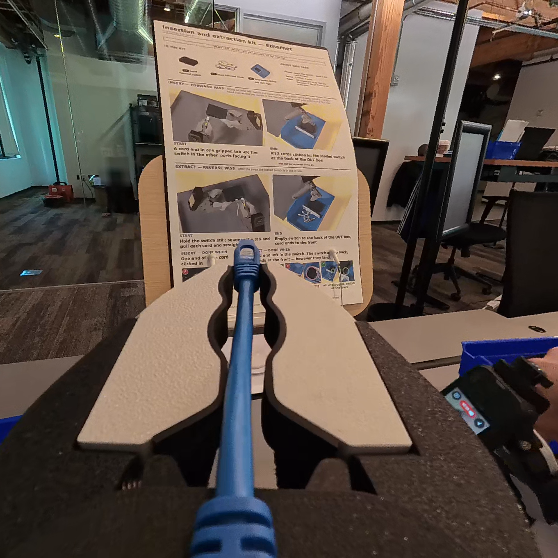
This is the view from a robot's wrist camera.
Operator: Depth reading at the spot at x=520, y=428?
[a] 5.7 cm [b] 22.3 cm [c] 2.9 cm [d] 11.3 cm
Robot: b
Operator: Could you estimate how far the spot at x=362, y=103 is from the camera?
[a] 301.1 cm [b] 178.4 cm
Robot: a
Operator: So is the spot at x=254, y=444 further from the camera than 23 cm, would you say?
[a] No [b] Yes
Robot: b
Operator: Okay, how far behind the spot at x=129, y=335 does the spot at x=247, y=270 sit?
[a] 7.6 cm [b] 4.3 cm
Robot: b
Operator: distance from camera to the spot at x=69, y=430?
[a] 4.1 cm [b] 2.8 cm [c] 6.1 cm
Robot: c
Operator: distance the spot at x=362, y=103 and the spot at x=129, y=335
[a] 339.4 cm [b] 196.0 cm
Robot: a
